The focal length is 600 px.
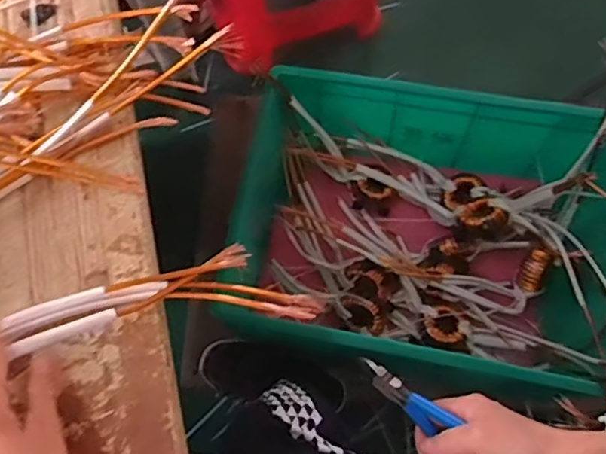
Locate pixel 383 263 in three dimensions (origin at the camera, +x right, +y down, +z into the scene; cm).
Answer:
(12.4, 5.7, 93.7)

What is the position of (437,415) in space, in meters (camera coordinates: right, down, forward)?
(0.104, 0.146, 0.468)

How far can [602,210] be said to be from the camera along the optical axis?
838 millimetres

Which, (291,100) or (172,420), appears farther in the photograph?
(291,100)

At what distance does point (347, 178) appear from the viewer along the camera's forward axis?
104.5cm

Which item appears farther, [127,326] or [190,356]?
[190,356]

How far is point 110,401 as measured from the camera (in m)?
0.42

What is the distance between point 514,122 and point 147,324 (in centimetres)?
67.9

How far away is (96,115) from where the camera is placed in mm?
487

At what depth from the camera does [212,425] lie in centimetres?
110.1

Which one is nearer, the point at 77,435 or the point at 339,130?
the point at 77,435

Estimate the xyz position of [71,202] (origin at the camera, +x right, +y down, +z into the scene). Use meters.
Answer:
(-0.187, -0.020, 0.480)

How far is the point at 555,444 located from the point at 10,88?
1.591ft

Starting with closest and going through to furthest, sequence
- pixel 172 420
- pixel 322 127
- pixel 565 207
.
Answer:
pixel 172 420
pixel 565 207
pixel 322 127

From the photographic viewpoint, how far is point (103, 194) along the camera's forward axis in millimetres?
479

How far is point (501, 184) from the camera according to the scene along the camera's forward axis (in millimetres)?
1060

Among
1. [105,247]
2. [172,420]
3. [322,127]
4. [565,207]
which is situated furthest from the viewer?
[322,127]

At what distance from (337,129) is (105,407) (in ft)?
2.31

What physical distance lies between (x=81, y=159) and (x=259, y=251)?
50.0cm

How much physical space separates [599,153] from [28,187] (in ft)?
2.49

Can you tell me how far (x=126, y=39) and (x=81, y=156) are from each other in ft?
0.37

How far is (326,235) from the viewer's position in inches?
39.81

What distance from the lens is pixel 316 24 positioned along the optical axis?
127.4 centimetres
